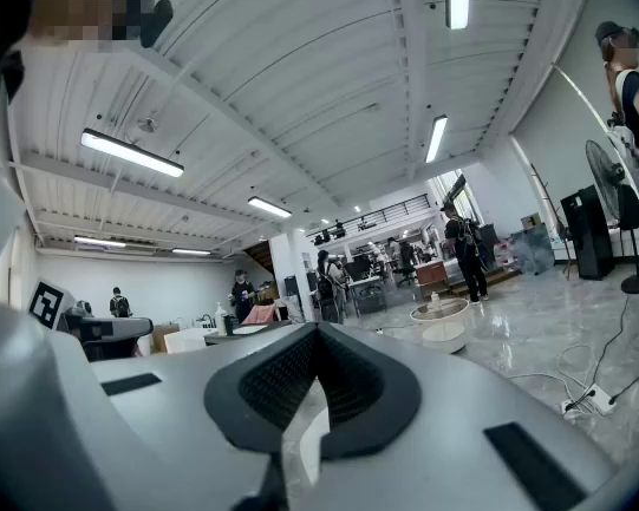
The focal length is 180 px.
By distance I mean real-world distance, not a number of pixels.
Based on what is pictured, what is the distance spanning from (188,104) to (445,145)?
161.18 inches

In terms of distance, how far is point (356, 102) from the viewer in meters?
1.555

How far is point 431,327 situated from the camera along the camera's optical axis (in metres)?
1.438

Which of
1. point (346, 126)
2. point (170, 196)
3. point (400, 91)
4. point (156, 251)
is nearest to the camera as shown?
point (400, 91)

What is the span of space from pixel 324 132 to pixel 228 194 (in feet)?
6.229

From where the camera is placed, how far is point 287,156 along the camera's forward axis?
2232 mm

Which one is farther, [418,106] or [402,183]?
[402,183]

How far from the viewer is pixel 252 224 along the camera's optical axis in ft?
13.290

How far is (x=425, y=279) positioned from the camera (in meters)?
3.321

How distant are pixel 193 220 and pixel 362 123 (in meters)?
3.682

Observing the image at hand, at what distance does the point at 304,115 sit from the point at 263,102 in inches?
18.73

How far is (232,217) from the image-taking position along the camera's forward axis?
347.4 centimetres

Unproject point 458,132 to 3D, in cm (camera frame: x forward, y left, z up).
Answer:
(227.6, -253.5, 215.4)

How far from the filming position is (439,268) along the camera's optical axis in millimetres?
3123

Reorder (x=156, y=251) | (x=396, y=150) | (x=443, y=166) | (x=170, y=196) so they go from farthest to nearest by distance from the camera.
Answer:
(x=156, y=251), (x=443, y=166), (x=396, y=150), (x=170, y=196)

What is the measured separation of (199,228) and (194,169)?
7.370ft

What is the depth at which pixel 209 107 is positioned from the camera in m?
1.095

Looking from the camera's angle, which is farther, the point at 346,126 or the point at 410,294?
the point at 410,294

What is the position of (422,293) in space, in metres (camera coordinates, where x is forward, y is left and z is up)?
(3.428, -2.136, -0.821)

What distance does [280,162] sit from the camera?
2.129 metres

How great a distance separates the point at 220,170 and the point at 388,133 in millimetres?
2498

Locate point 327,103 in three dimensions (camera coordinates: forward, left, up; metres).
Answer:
(1.522, -0.088, 1.625)
